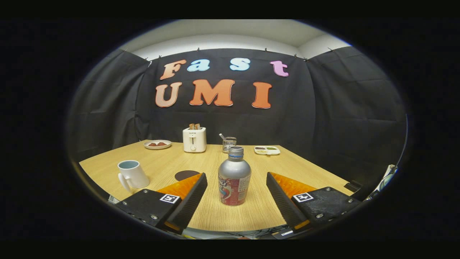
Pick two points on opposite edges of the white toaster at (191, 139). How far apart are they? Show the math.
Physical size ≈ 13.2 cm
Edge pixels: (183, 140), (206, 139)
Apparent size = √((206 − 183)² + (140 − 139)²) = 23 px
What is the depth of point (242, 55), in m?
0.823
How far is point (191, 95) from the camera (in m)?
0.889
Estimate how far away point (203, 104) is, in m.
0.894
